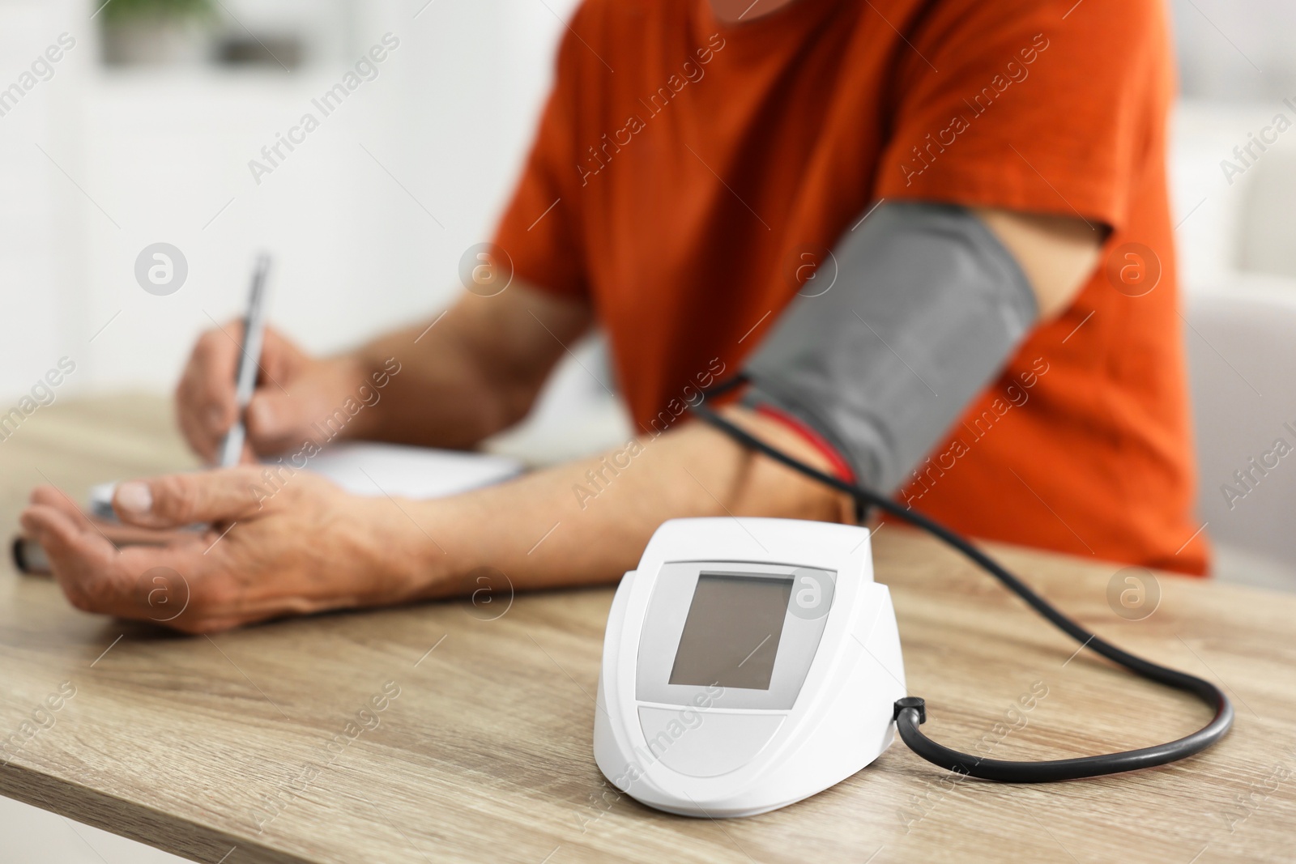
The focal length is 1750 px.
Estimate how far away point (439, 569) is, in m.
0.90
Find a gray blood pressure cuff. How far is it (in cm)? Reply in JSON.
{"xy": [896, 337], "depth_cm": 97.0}
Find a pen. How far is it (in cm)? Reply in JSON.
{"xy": [246, 363], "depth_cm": 107.9}
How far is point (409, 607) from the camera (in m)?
0.91
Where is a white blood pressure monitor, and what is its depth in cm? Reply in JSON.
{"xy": [747, 666], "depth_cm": 73.9}
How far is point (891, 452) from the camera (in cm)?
98.3
